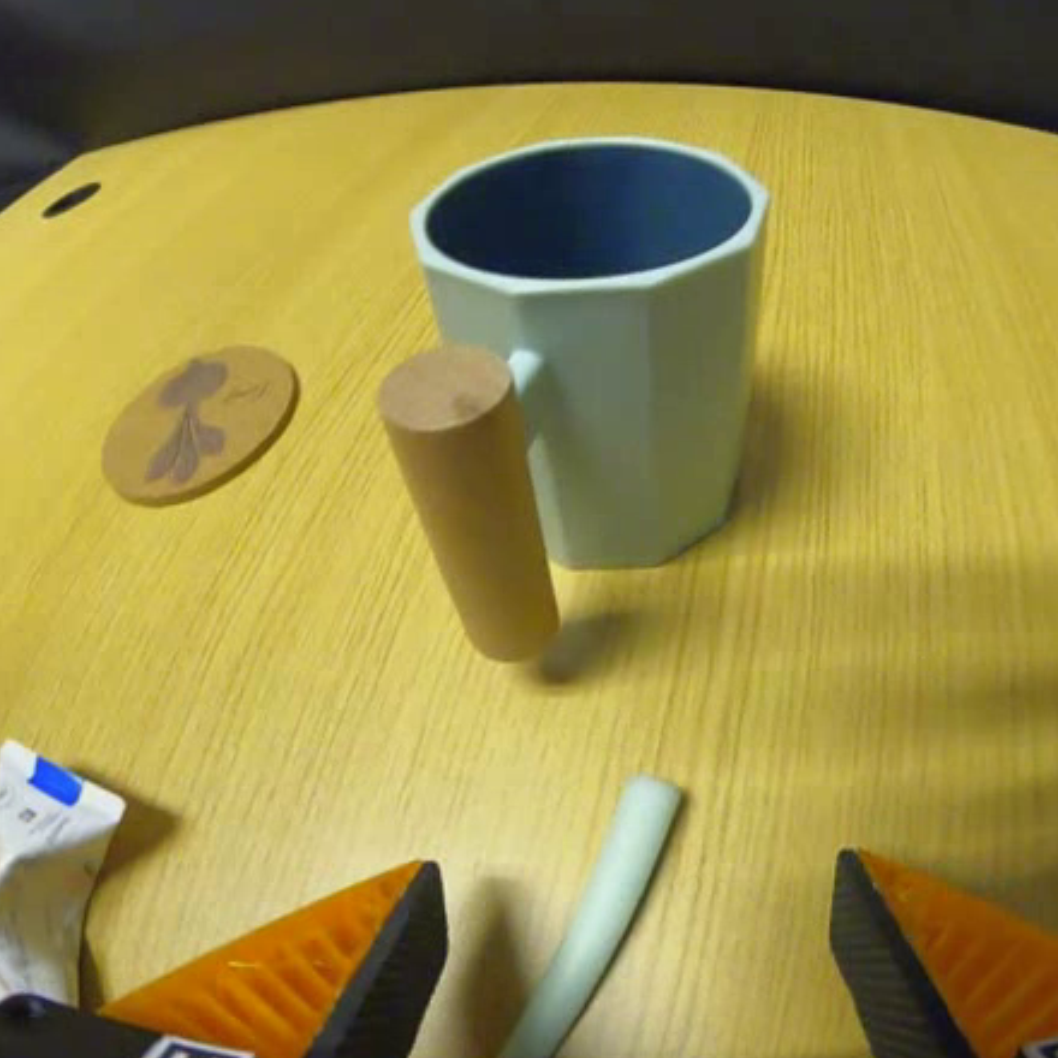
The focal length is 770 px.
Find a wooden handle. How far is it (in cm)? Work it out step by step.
Location: (472, 498)
Endpoints: (420, 526), (531, 486)
Span in pixels = √((531 - 420)² + (526 - 486)²) = 118 px
Actual span ≈ 2.0 cm
Distance = focal length · actual span / span in pixels = 770 · 2.0 / 118 = 13.1 cm
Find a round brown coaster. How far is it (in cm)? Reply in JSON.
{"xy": [198, 424], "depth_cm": 24.3}
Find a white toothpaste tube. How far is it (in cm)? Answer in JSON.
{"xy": [32, 871], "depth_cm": 12.7}
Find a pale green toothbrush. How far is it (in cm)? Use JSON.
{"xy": [542, 1008], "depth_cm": 13.4}
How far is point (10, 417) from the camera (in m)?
0.264
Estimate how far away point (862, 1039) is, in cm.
13.2
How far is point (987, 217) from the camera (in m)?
0.330
